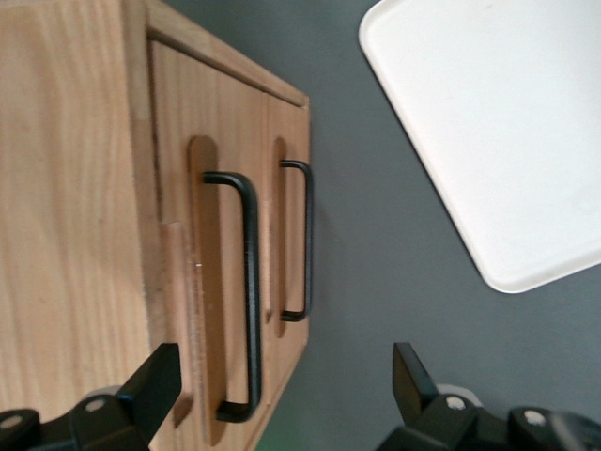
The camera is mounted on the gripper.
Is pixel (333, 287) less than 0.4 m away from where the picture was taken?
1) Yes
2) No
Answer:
2) No
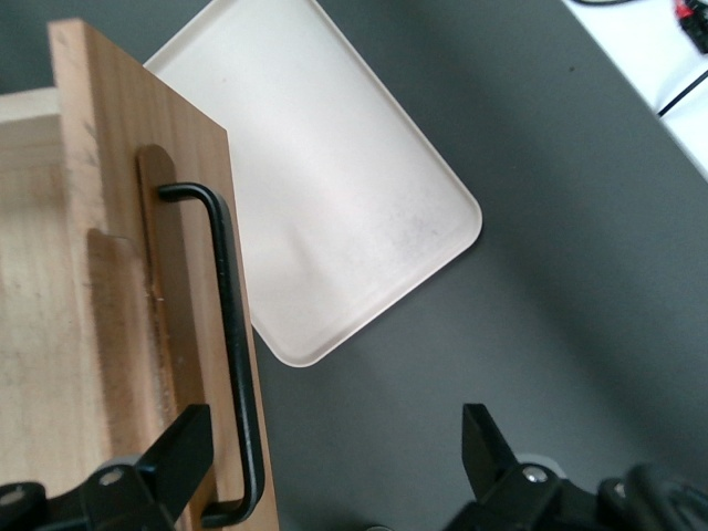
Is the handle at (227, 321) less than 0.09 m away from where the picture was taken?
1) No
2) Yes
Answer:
1) No
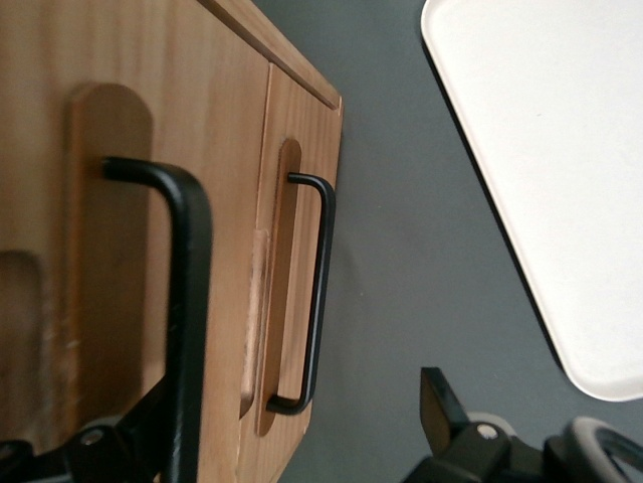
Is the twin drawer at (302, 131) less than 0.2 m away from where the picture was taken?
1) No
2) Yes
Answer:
1) No
